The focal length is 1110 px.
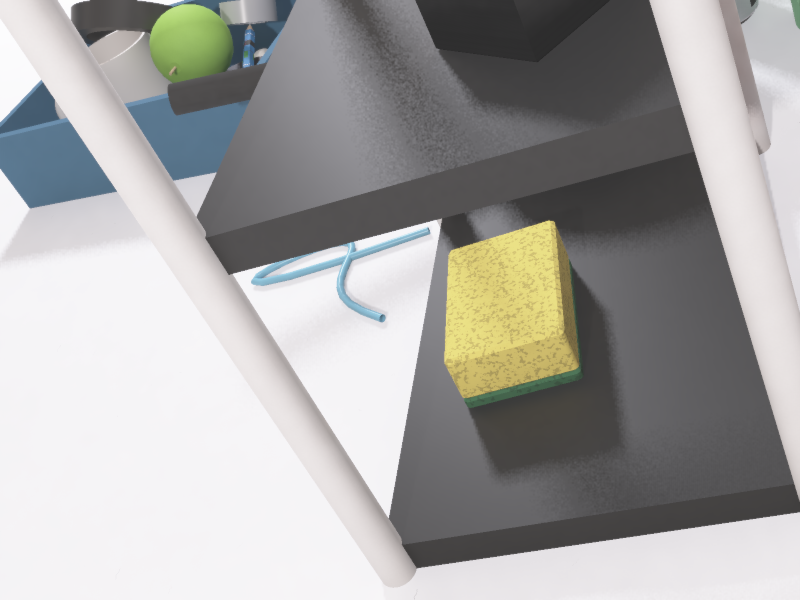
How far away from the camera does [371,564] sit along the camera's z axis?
1.627ft

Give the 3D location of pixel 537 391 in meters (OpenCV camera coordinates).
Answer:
(0.066, 0.044, 0.535)

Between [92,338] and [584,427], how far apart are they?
1.367 ft

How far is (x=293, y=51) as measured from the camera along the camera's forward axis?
0.497 metres

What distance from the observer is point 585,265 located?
59.4cm

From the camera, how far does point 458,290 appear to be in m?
0.566

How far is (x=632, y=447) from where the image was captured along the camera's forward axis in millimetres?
484

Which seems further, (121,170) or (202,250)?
(202,250)

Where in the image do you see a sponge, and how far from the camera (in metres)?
[512,316], 0.532 metres

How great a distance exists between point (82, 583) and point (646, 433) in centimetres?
31.1

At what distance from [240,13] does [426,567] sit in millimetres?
600

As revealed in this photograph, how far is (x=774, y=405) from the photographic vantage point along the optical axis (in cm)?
40.3

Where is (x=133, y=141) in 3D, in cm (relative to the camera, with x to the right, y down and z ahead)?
(-8.8, -5.3, 36.7)

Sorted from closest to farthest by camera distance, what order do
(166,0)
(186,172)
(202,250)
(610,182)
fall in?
(202,250)
(610,182)
(186,172)
(166,0)

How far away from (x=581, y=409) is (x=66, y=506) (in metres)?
0.319

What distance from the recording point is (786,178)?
2.002 ft

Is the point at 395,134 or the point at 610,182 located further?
the point at 610,182

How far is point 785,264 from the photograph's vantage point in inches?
14.37
